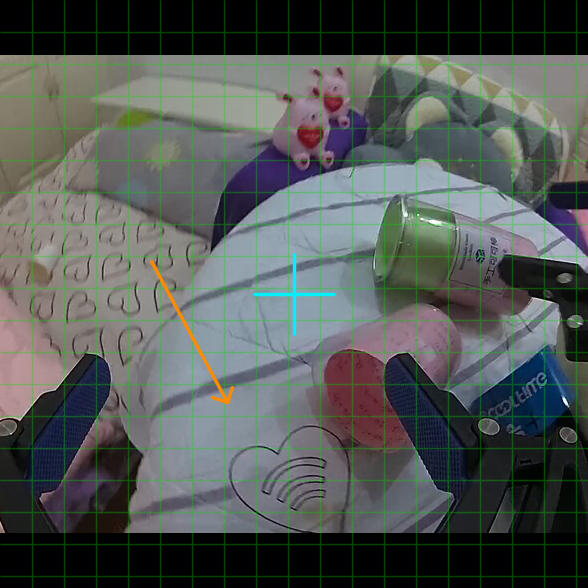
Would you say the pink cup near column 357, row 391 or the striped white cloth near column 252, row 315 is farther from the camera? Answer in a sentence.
Seen from the camera, of the pink cup near column 357, row 391 and the striped white cloth near column 252, row 315 the further one is the striped white cloth.
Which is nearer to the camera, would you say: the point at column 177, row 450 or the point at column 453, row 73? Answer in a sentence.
Checking the point at column 177, row 450 against the point at column 453, row 73, the one with less depth is the point at column 177, row 450.
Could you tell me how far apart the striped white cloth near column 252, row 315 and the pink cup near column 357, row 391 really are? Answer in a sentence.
The direct distance between the striped white cloth near column 252, row 315 and the pink cup near column 357, row 391 works out to 8.9 cm.
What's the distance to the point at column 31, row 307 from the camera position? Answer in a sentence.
The range from the camera to the point at column 31, row 307 is 59.4 cm.
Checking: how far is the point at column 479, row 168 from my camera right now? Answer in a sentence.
Relative to the camera, the point at column 479, row 168 sits at a depth of 71.0 cm.
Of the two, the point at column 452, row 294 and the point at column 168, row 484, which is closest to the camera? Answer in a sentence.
Between the point at column 168, row 484 and the point at column 452, row 294, the nearer to the camera turns out to be the point at column 168, row 484.
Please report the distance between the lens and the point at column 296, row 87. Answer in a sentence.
The point at column 296, row 87 has a depth from the camera of 109.0 cm.
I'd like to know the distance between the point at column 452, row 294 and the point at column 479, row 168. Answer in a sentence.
A straight line from the point at column 452, row 294 to the point at column 479, row 168 would be 68.4 cm long.
